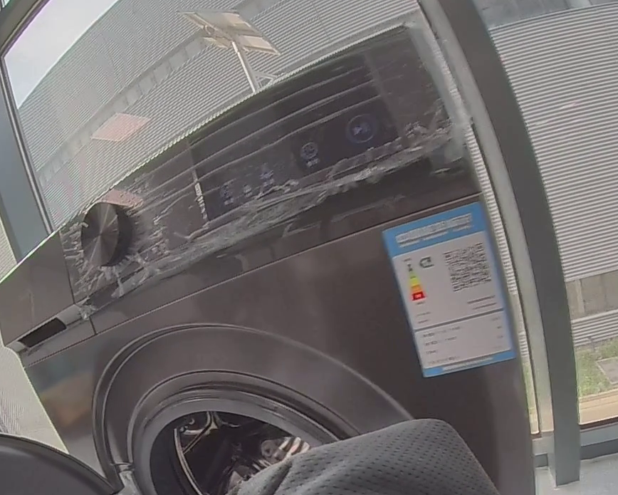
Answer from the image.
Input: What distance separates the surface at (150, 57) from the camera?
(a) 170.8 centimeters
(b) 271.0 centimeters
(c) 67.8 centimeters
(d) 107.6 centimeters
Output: (d) 107.6 centimeters
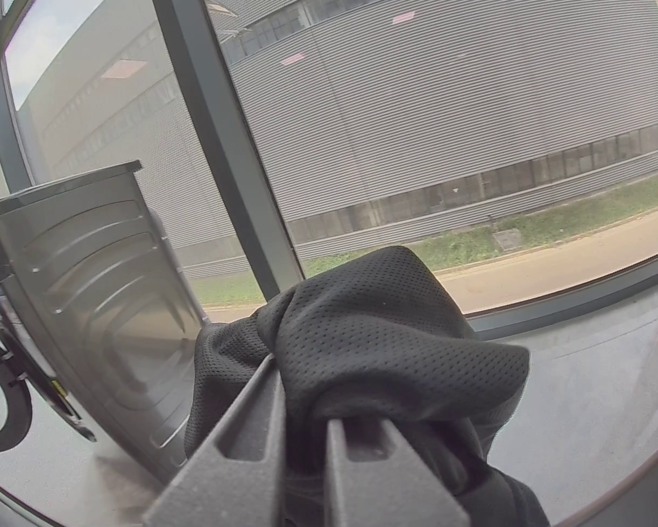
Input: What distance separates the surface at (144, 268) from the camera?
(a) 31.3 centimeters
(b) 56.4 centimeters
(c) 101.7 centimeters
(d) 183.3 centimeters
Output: (b) 56.4 centimeters
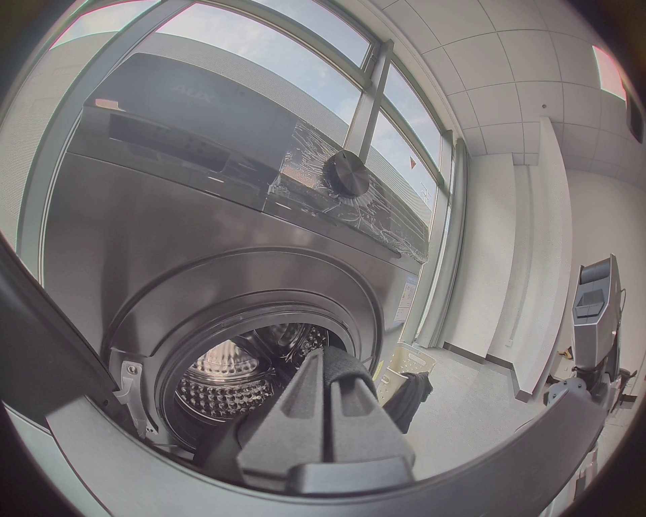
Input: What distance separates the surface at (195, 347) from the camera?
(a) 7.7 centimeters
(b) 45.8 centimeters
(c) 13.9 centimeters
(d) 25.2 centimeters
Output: (c) 13.9 centimeters
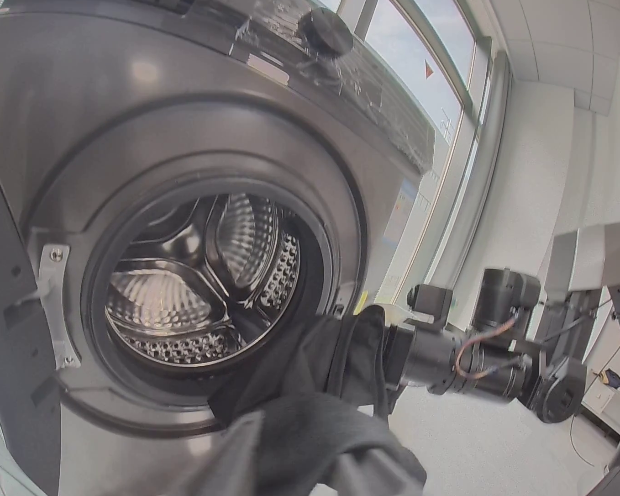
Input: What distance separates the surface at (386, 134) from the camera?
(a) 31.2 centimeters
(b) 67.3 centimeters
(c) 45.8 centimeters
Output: (a) 31.2 centimeters
